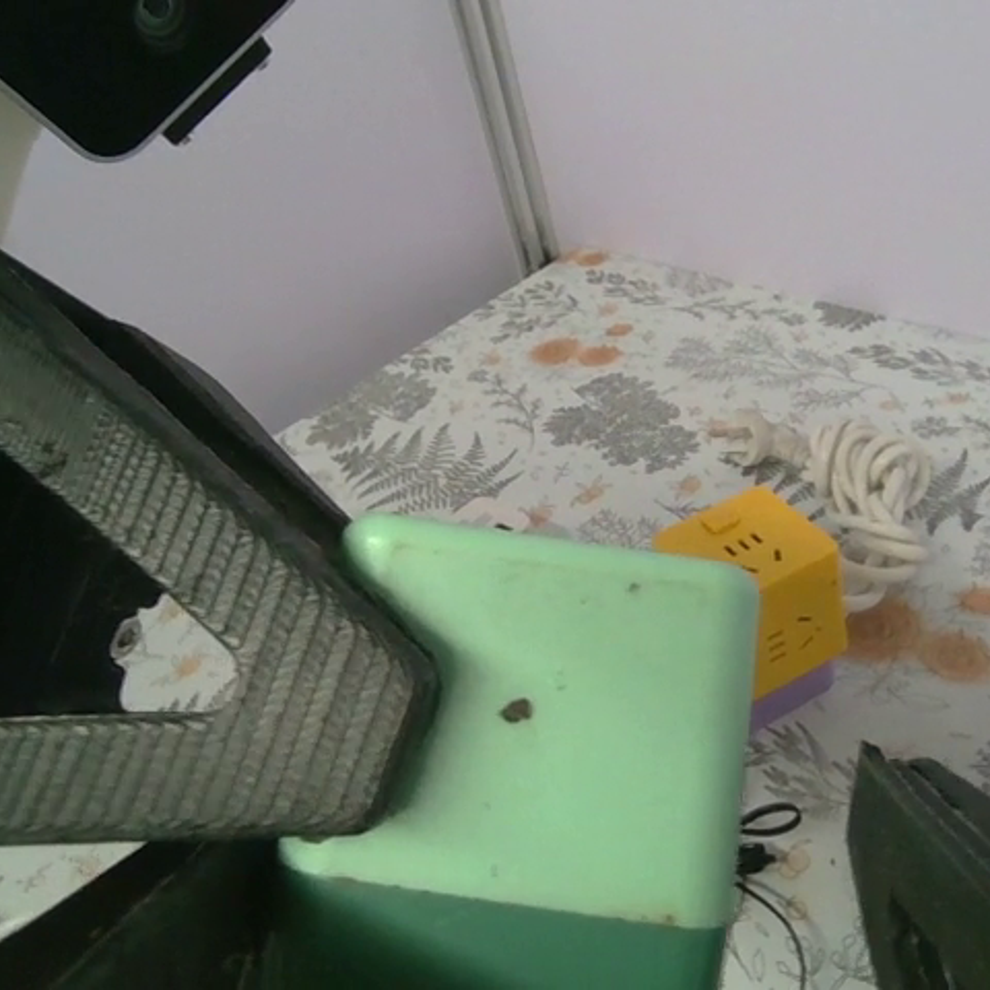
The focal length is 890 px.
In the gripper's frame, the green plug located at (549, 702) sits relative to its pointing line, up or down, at 23 millimetres up.
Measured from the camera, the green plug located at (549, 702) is 76 millimetres away.
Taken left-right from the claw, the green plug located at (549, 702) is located 4 millimetres left.
